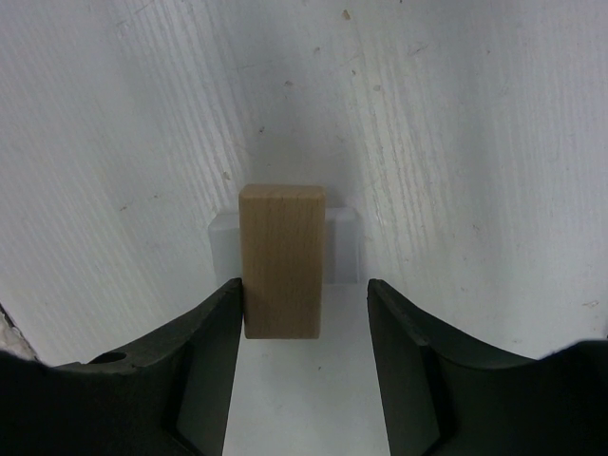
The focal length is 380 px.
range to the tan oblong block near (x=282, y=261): 5.3 inches
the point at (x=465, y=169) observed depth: 5.9 inches
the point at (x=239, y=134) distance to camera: 5.7 inches
